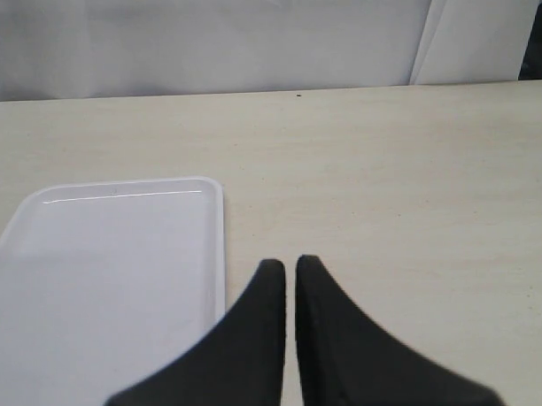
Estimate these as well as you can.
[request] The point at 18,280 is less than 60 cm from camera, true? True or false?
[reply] True.
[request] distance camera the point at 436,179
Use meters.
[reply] 0.503 m.
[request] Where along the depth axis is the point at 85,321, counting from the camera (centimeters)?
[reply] 34.8 cm.
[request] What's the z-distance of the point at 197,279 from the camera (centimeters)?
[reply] 38.2 cm.
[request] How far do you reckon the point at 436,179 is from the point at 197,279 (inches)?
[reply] 11.7 in.
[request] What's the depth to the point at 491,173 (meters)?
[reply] 0.512 m.
